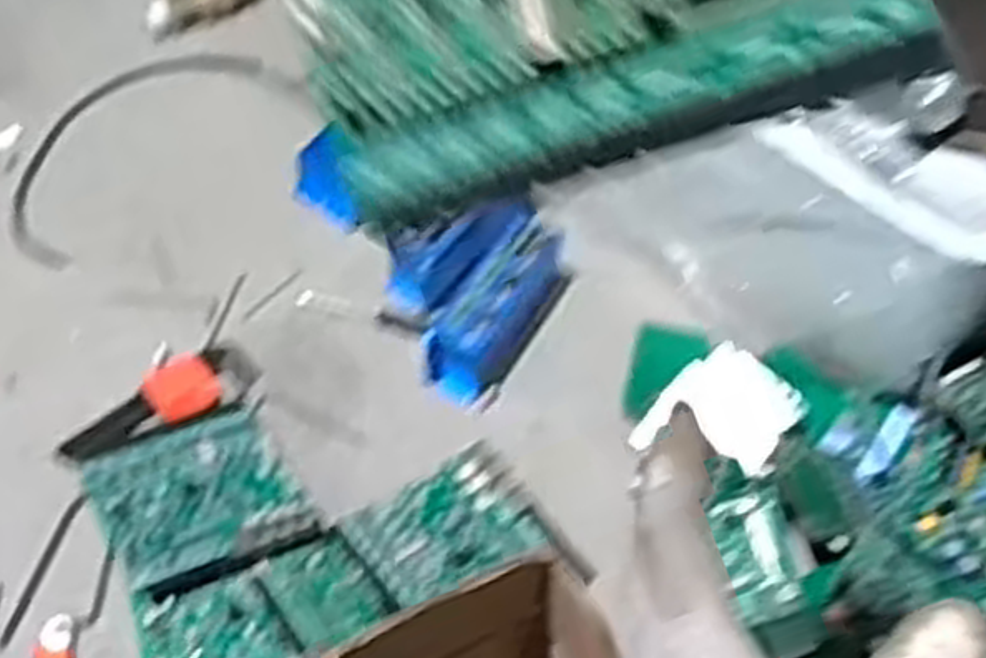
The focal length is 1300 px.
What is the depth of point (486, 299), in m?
1.109
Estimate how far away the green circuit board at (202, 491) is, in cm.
103.6
